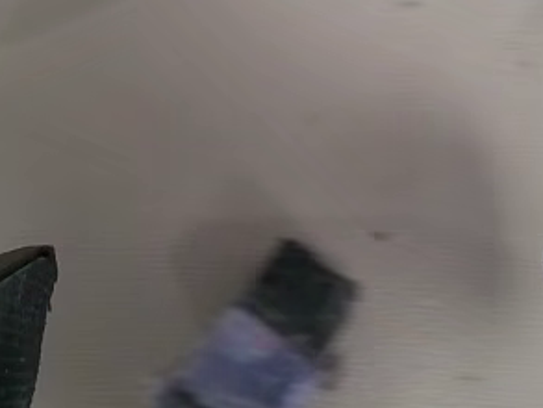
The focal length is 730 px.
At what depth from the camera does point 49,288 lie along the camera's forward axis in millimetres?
100

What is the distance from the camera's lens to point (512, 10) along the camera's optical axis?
0.441 feet

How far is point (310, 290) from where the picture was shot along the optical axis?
11.8cm

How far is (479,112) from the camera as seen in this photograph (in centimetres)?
13.2

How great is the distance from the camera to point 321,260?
12.5 centimetres

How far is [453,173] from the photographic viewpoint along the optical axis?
0.13 meters

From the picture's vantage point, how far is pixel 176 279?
0.415ft

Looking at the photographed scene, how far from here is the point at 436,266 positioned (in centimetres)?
12.7

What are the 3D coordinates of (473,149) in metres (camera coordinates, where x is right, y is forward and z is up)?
(0.036, 0.131, 0.010)

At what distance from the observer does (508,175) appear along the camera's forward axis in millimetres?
130
